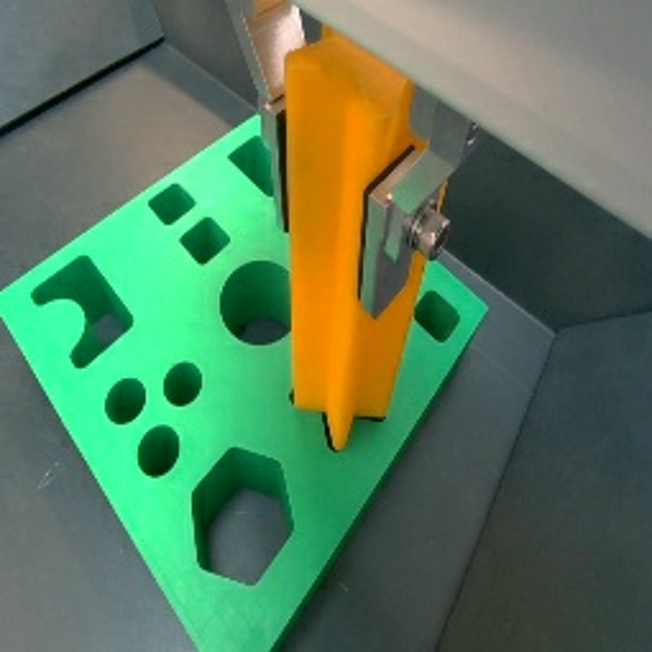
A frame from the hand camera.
please estimate depth for pixel (584, 72)
Measure in cm. Just the number.
=> 5.9
How far is pixel (545, 287) from pixel (584, 72) (cm)? Just the number.
=> 29.9
Say the depth of pixel (49, 236). Measure in cm. Just the number.
=> 32.8
Kindly provide the distance between pixel (374, 446) and pixel (49, 236). Measure in cm. Just the number.
=> 29.9
